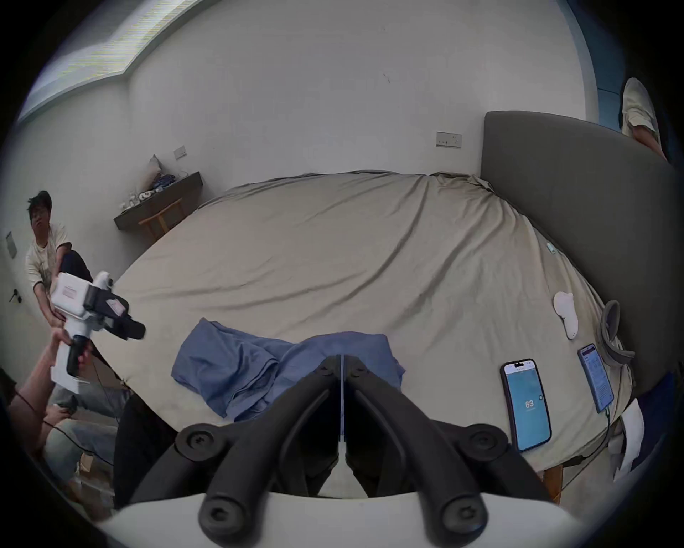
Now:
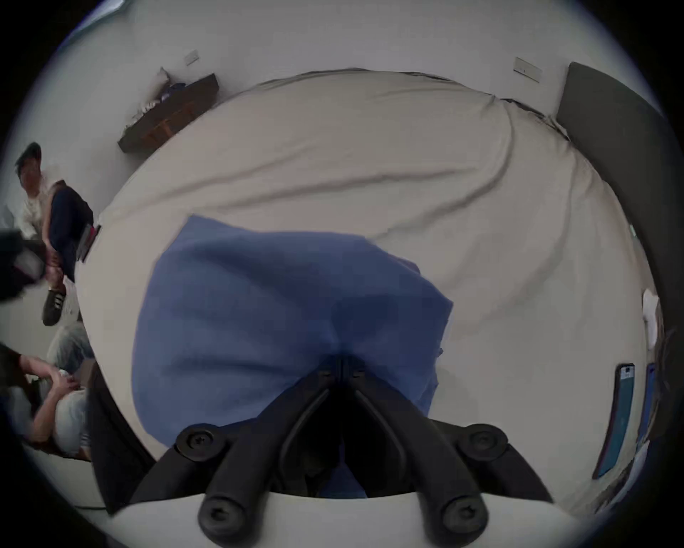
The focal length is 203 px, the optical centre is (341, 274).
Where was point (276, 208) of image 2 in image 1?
[257, 309]
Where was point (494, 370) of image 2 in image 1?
hidden
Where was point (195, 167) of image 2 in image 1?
[200, 273]
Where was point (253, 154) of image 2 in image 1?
[240, 272]
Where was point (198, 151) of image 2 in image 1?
[199, 258]
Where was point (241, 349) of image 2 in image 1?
[249, 362]
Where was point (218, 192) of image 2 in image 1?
[223, 297]
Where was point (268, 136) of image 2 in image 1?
[248, 257]
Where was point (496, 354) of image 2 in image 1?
hidden
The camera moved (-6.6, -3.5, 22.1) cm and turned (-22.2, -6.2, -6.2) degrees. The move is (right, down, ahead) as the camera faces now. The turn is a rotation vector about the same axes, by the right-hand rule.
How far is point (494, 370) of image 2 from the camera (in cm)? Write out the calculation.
Match in image 1: hidden, so can't triangulate
Depth by eye ≈ 10.9 cm
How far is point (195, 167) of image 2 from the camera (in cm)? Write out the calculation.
Match in image 1: (200, 273)
Lens distortion: too large to triangulate
Depth by eye ≈ 31.1 cm
